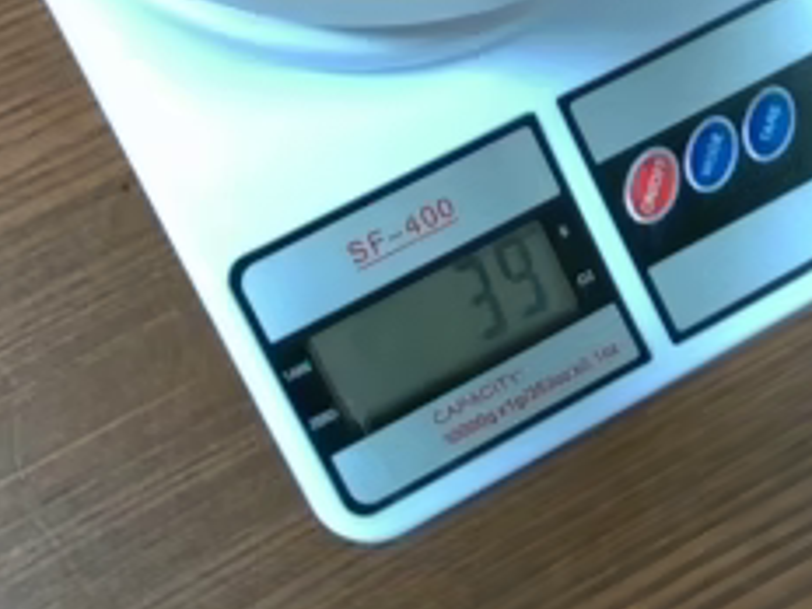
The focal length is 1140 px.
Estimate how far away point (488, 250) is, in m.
0.225
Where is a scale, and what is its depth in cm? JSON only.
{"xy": [491, 232], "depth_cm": 22.5}
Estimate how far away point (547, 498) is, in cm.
24.3
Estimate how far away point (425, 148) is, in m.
0.222
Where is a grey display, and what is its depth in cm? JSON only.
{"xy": [491, 302], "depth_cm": 22.6}
